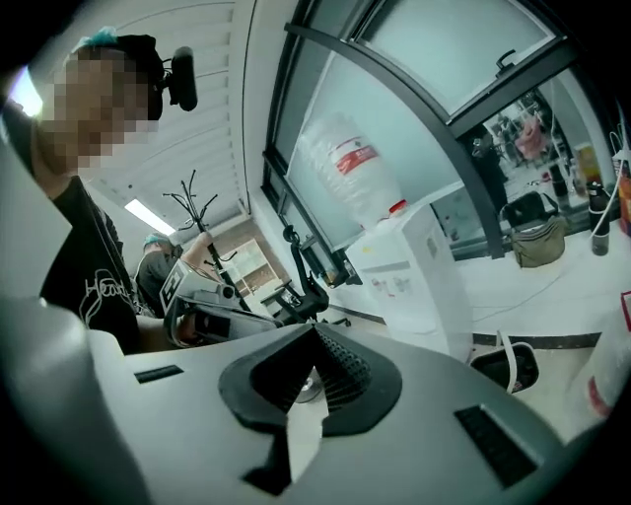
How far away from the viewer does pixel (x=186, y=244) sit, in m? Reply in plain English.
The z-distance from the camera to pixel (x=186, y=244) is 2.797 m.
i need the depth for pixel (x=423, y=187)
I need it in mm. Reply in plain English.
The camera is separated from pixel (x=423, y=187) by 750 mm.
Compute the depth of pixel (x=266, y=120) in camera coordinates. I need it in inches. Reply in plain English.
The distance from the camera to pixel (x=266, y=120) is 57.7 in.
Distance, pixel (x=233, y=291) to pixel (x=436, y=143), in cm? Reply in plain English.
distance from pixel (x=233, y=291) to pixel (x=436, y=143) is roughly 102.1 cm
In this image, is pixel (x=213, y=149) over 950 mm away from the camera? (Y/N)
Y
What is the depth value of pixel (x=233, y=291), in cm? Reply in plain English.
Relative to the camera, pixel (x=233, y=291) sits at a depth of 21.0 cm.
